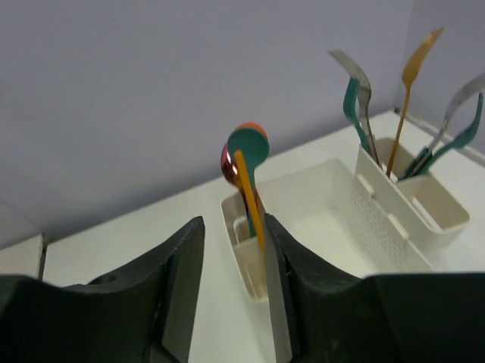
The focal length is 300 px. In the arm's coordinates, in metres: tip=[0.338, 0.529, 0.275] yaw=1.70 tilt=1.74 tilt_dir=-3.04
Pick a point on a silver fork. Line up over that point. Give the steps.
Silver fork: at (349, 64)
Where the gripper would land: below the picture
Error right in the picture ≈ 0.107 m
Error up in the picture ≈ 0.191 m
Picture right, in the arm's axes = (cos(yaw), sin(yaw)) = (cos(1.70), sin(1.70)) = (-0.129, 0.992)
Picture up, in the arm's axes = (-sin(yaw), cos(yaw)) = (-0.992, -0.129)
Move = error right × picture right + error up × picture up = 0.107 × (-0.129, 0.992) + 0.191 × (-0.992, -0.129) = (-0.203, 0.082) m
Target = tip + move = (0.338, 0.529) + (-0.203, 0.082) = (0.135, 0.611) m
Length of the move = √((-0.203)² + 0.082²) = 0.219 m
Lined up before the move (within 0.02 m)? 0.219 ≥ 0.02, so no
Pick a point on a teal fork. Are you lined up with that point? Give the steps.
Teal fork: at (354, 83)
Where the gripper would land: below the picture
Error right in the picture ≈ 0.110 m
Error up in the picture ≈ 0.179 m
Picture right, in the arm's axes = (cos(yaw), sin(yaw)) = (cos(1.70), sin(1.70)) = (-0.129, 0.992)
Picture up, in the arm's axes = (-sin(yaw), cos(yaw)) = (-0.992, -0.129)
Move = error right × picture right + error up × picture up = 0.110 × (-0.129, 0.992) + 0.179 × (-0.992, -0.129) = (-0.192, 0.086) m
Target = tip + move = (0.338, 0.529) + (-0.192, 0.086) = (0.146, 0.615) m
Length of the move = √((-0.192)² + 0.086²) = 0.210 m
Lined up (within 0.02 m)? 0.210 ≥ 0.02, so no
